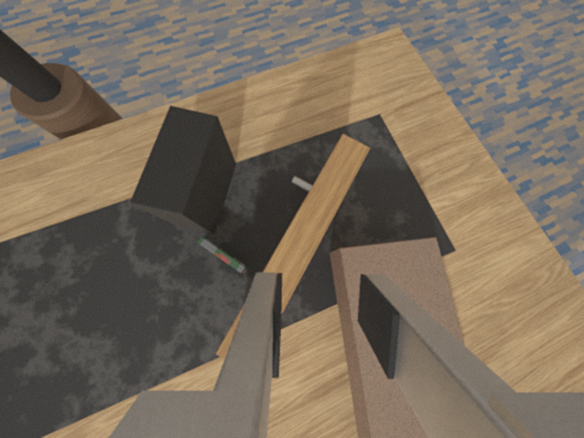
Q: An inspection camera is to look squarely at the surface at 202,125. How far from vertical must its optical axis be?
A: 0°
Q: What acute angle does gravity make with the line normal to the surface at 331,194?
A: 0°
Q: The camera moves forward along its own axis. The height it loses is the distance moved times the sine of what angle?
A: 76°
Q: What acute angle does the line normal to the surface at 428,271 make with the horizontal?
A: 90°
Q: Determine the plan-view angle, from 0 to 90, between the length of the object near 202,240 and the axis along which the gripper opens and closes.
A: 33°
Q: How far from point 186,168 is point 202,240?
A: 3.6 in
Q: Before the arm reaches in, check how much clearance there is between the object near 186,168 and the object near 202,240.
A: 0.3 in
